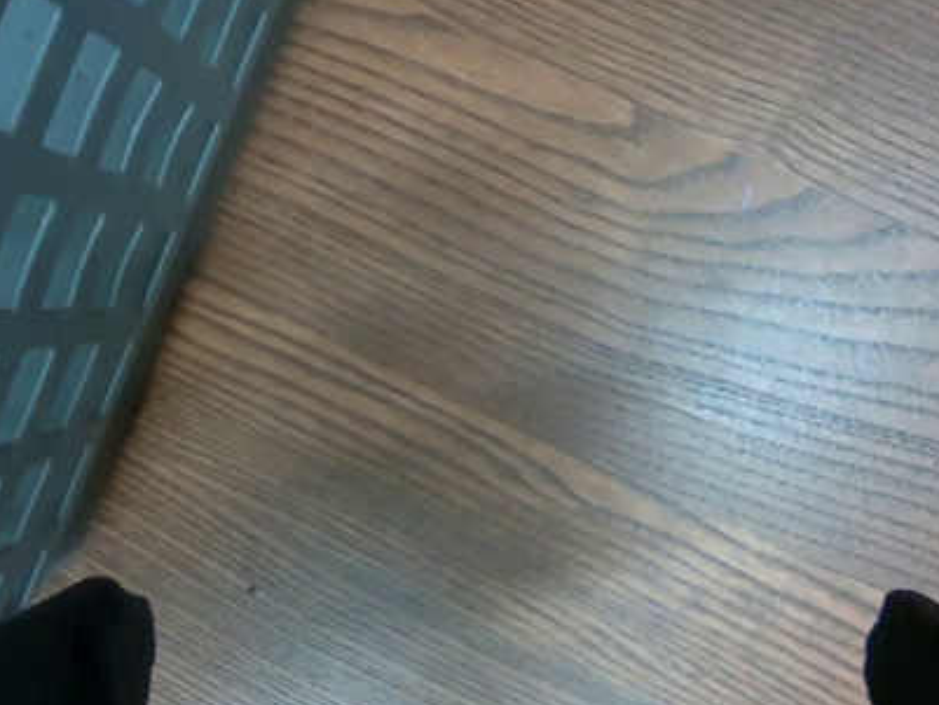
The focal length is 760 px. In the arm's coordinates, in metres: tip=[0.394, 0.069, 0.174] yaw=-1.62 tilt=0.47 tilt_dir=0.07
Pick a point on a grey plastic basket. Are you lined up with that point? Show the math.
Grey plastic basket: pixel (8, 76)
Spot straight below the gripper: (526, 452)
Gap right in the picture ≈ -0.094 m
Gap up in the picture ≈ 0.084 m
Picture right, in the arm's axes = (cos(yaw), sin(yaw)) = (cos(-1.62), sin(-1.62)) = (-0.049, -0.999)
Picture up, in the arm's axes = (-sin(yaw), cos(yaw)) = (0.999, -0.049)
Move = gap right × picture right + gap up × picture up = -0.094 × (-0.049, -0.999) + 0.084 × (0.999, -0.049) = (0.089, 0.090) m
Target = tip + move = (0.394, 0.069) + (0.089, 0.090) = (0.483, 0.159) m
Distance to move = √(0.089² + 0.090²) = 0.127 m
Lined up (within 0.02 m)? 0.127 ≥ 0.02, so no
